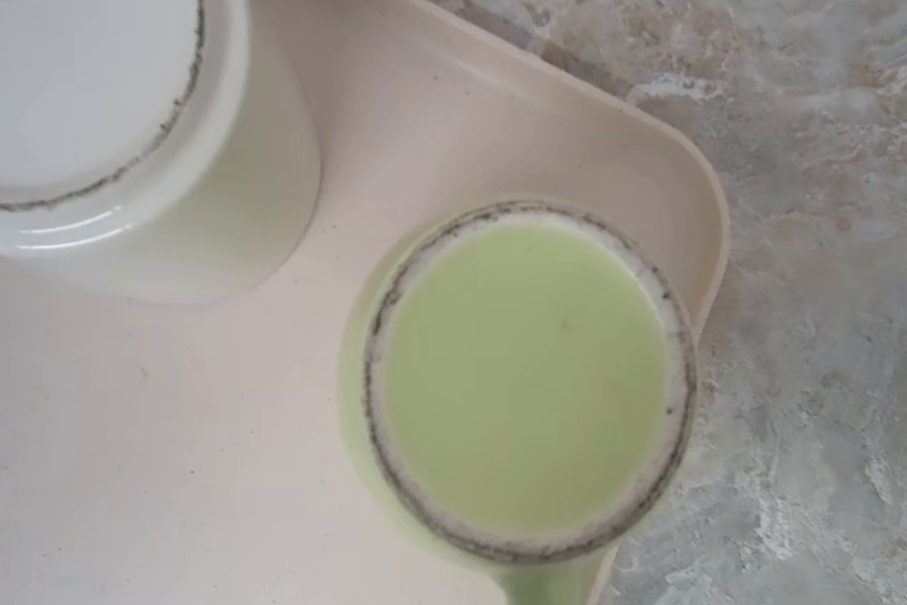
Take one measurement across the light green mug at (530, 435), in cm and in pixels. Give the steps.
Actual size ≈ 5.8 cm
Endpoints: (403, 529), (688, 320)
Size in pixels = √((688 - 403)² + (529 - 320)²) = 353 px
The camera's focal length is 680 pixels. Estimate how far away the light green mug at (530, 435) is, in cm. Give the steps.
Distance from the camera = focal length · actual size / size in pixels = 680 · 5.8 / 353 = 11.2 cm
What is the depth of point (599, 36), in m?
0.23
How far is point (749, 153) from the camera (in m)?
0.23
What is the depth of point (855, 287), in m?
0.23
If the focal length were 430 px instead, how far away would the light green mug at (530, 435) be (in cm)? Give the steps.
Distance from the camera = focal length · actual size / size in pixels = 430 · 5.8 / 353 = 7.1 cm
